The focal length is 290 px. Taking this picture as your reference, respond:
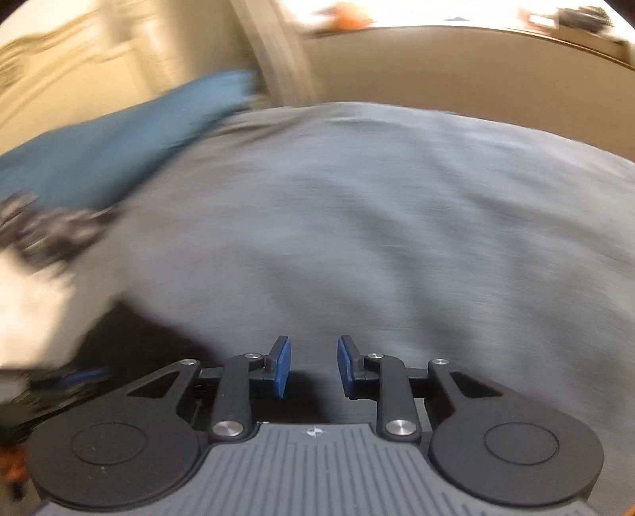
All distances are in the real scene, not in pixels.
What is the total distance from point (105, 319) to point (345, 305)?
0.29 meters

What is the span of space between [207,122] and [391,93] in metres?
0.79

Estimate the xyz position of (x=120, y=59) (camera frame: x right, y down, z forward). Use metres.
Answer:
(-0.756, -0.817, 0.743)

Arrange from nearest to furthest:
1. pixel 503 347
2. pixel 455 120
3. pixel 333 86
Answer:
pixel 503 347, pixel 455 120, pixel 333 86

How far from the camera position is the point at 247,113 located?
2.219 feet

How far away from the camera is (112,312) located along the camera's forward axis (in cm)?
29.6

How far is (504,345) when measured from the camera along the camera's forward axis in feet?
0.54

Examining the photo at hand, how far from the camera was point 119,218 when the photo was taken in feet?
1.55

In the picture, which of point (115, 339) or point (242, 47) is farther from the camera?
point (242, 47)

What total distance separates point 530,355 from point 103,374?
373mm

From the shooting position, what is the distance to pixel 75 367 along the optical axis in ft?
0.83

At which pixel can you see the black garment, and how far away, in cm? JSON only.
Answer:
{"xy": [151, 341], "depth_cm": 24.7}

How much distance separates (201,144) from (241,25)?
77.2 cm

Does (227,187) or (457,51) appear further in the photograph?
(457,51)

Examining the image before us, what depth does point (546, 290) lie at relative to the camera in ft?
0.59

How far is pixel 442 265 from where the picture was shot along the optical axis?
0.22 meters

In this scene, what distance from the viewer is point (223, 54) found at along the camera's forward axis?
102.7 centimetres

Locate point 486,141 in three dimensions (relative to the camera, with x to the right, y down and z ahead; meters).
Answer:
(0.238, -0.179, 0.337)
